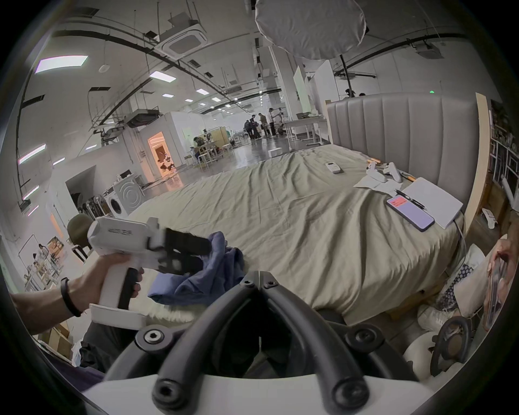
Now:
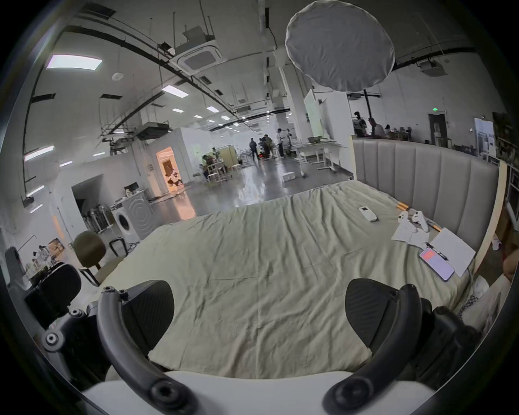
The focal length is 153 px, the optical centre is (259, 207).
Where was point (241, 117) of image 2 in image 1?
[233, 98]
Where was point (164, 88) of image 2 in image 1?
[151, 75]
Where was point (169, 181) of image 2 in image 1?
[162, 166]
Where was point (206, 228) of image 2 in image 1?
[182, 194]
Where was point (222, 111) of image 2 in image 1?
[213, 94]
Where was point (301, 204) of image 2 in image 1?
[270, 165]
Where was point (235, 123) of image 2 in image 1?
[227, 105]
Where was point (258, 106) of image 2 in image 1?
[250, 87]
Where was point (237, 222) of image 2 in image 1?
[208, 186]
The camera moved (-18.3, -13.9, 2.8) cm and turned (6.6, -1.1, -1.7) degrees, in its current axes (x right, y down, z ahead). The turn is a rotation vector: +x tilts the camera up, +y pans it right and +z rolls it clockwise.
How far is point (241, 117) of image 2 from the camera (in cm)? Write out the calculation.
Same point in image 1: (233, 98)
Lens distortion: too large to triangulate
Depth: about 713.6 cm
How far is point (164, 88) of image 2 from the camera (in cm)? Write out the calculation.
Same point in image 1: (151, 75)
Lens distortion: too large to triangulate
Depth: about 285.6 cm
